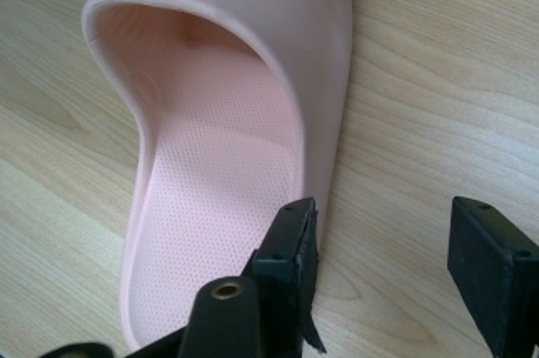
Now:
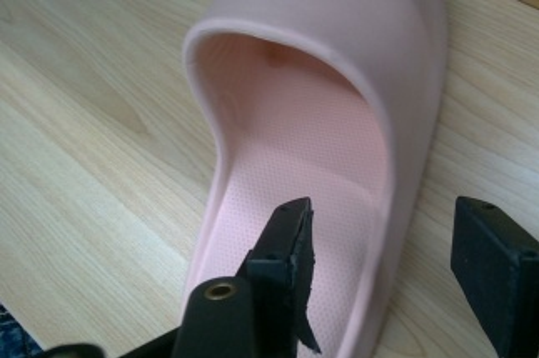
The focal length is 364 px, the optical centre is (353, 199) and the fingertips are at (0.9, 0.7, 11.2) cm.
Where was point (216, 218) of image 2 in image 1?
[145, 195]
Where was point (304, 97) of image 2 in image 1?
[221, 72]
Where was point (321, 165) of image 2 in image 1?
[242, 131]
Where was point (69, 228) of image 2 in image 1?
[8, 229]
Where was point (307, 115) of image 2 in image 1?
[226, 88]
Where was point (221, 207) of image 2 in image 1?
[150, 182]
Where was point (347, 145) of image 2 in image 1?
[265, 110]
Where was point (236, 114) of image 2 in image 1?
[155, 92]
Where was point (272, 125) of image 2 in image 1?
[193, 100]
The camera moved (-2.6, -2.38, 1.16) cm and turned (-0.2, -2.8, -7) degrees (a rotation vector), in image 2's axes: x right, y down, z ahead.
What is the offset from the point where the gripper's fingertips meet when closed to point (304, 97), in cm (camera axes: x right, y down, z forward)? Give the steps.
Same point in image 1: (221, 72)
Lens distortion: small
Without the rotation = (221, 72) rotated by (0.2, 2.8, 7) degrees = (257, 59)
Disparity in x = 257 − 304 = -47 px
Pixels from centre = 257 − 353 = -96 px
Depth = (focal length × move right − pixels from centre × move ahead) ÷ disparity = (364 × (-2.6) − (-96) × 1.16) ÷ (-47) = (-946.4 − (-111.36)) ÷ (-47) = -835.04 ÷ (-47) = 17.8 cm
Right of the camera = (x − centre x) × depth ÷ focal length = (304 − 353) × 17.8 ÷ 364 = -2.4 cm
Down from the camera = (y − centre y) × depth ÷ focal length = (97 − 199) × 17.8 ÷ 364 = -5.0 cm
From the fingertips = (right, down, depth) − fingertips = (-2.4, -5.0, 17.8) − (0.9, 0.7, 11.2) = (-3.3, -5.7, 6.6) cm
Between the fingers? no
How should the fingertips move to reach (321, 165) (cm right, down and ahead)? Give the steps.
Same point in image 1: (242, 131)
Lens distortion: small
Without the rotation = (242, 131) rotated by (0.2, 2.8, 7) degrees = (270, 119)
Disparity in x = 270 − 321 = -51 px
Pixels from centre = 270 − 353 = -83 px
Depth = (focal length × move right − pixels from centre × move ahead) ÷ disparity = (364 × (-2.6) − (-83) × 1.16) ÷ (-51) = (-946.4 − (-96.28)) ÷ (-51) = -850.12 ÷ (-51) = 16.7 cm
Right of the camera = (x − centre x) × depth ÷ focal length = (321 − 353) × 16.7 ÷ 364 = -1.5 cm
Down from the camera = (y − centre y) × depth ÷ focal length = (165 − 199) × 16.7 ÷ 364 = -1.6 cm
From the fingertips = (right, down, depth) − fingertips = (-1.5, -1.6, 16.7) − (0.9, 0.7, 11.2) = (-2.4, -2.3, 5.5) cm
Between the fingers? no
